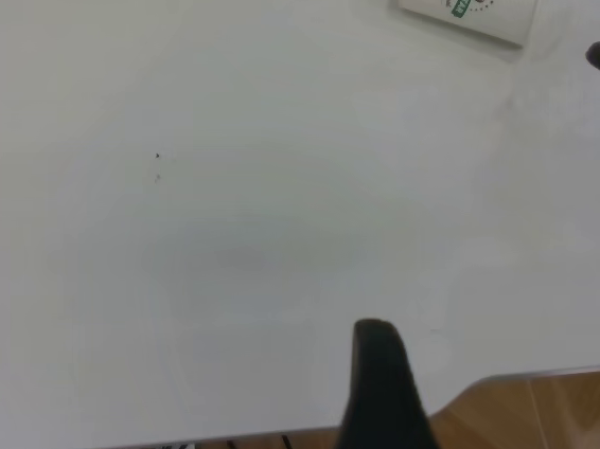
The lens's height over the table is 48.8 cm.
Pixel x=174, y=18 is 0.0 cm above the table.
